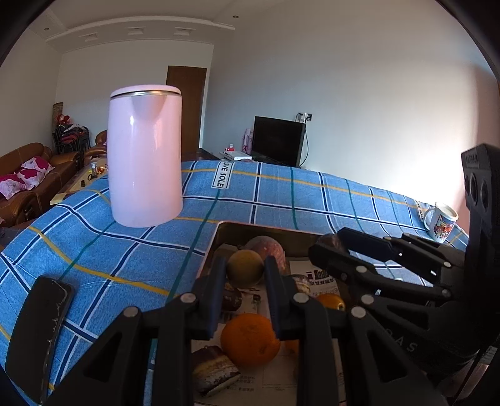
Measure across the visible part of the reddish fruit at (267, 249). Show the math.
Actual span ~ 4.6 cm
Endpoints: (251, 239), (286, 261)
Apparent span = sqrt((286 - 251)**2 + (261 - 239)**2) = 41 px
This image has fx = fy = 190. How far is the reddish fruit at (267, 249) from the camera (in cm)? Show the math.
Depth = focal length * actual span / apparent span = 190 * 4.6 / 41 = 21.3 cm
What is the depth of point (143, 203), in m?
0.263
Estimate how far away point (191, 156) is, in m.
3.967
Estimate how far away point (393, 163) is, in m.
0.998
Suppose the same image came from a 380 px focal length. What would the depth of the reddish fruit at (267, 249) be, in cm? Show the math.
Depth = focal length * actual span / apparent span = 380 * 4.6 / 41 = 42.6 cm
